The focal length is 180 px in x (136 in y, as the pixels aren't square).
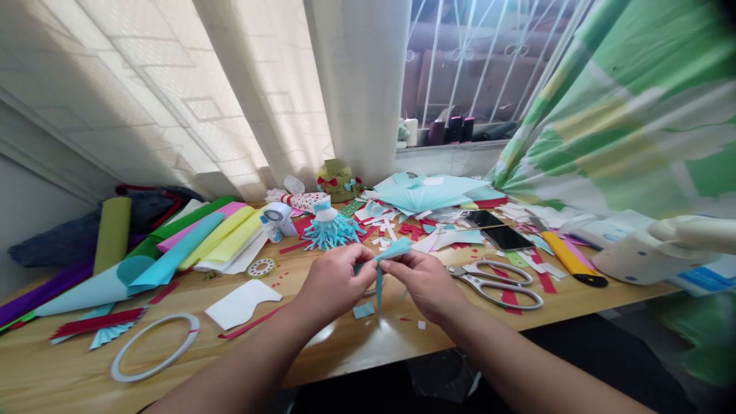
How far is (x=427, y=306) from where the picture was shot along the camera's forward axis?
188mm

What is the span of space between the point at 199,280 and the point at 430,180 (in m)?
0.722

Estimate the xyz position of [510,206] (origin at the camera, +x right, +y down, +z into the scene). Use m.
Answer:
(0.440, 0.004, 0.530)

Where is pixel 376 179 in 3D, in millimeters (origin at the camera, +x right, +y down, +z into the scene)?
(54, -130, 674)

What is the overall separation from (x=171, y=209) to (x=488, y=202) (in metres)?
0.961

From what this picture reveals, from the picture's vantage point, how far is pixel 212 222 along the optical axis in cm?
48.6

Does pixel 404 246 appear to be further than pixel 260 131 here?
No

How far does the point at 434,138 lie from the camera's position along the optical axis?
0.648 metres

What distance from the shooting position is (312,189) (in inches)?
26.75

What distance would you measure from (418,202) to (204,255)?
55.3 cm

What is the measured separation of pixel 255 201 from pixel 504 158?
851 mm

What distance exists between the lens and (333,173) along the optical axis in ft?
1.915

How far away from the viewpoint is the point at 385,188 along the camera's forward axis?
63.0cm

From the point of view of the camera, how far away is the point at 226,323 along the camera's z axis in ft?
0.929

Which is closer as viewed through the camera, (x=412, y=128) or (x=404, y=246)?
(x=404, y=246)

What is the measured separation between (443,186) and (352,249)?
51.4cm

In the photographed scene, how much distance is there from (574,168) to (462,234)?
330mm

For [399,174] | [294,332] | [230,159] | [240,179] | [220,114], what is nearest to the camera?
[294,332]

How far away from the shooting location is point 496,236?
750 mm

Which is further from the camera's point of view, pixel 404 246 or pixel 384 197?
pixel 384 197

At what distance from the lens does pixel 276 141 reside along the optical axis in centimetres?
49.3

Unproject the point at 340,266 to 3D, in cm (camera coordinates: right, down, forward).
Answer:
(-2.2, 8.5, 18.6)

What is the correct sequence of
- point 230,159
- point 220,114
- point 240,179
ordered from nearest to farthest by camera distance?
point 220,114, point 230,159, point 240,179
